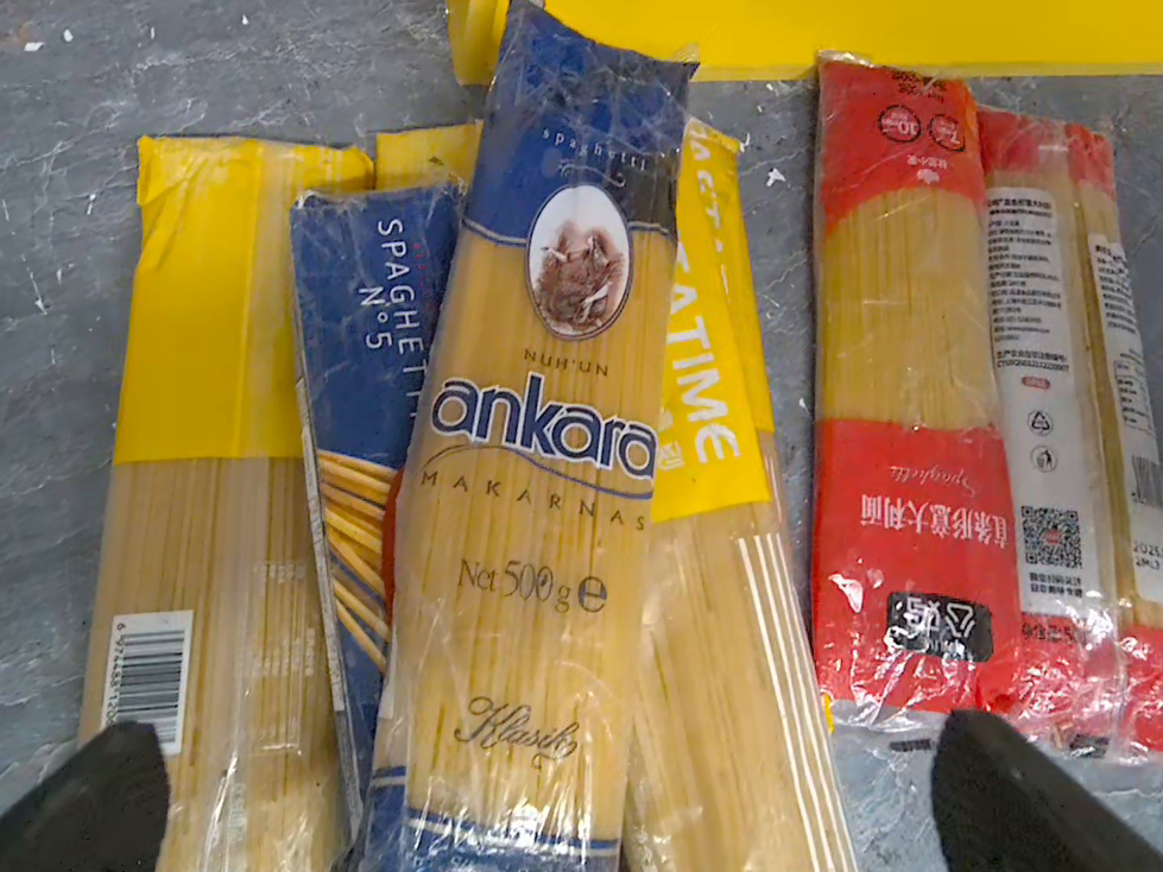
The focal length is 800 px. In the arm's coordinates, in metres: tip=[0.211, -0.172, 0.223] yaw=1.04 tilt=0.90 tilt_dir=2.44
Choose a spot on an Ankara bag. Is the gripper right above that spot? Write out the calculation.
Ankara bag: pixel (532, 506)
Going straight down, the gripper lands at: (440, 735)
Error right in the image ≈ 0.025 m
Error up in the image ≈ 0.058 m
Image right, in the arm's axes = (cos(yaw), sin(yaw)) = (cos(1.04), sin(1.04)) = (0.506, 0.862)
Image up, in the arm's axes = (-sin(yaw), cos(yaw)) = (-0.862, 0.506)
Move = error right · image right + error up · image up = 0.025 · (0.506, 0.862) + 0.058 · (-0.862, 0.506) = (-0.037, 0.051) m
Target = tip + move = (0.211, -0.172) + (-0.037, 0.051) = (0.174, -0.121) m
Length of the move = √((-0.037)² + 0.051²) = 0.063 m
Lined up (within 0.02 m)? 0.063 ≥ 0.02, so no
